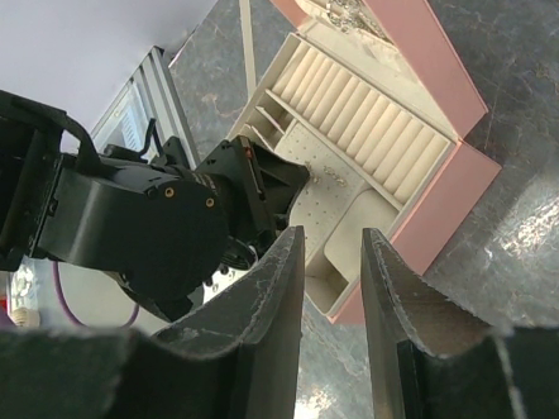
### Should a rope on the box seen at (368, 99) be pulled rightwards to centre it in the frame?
No

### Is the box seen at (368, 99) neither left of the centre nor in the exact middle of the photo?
Yes

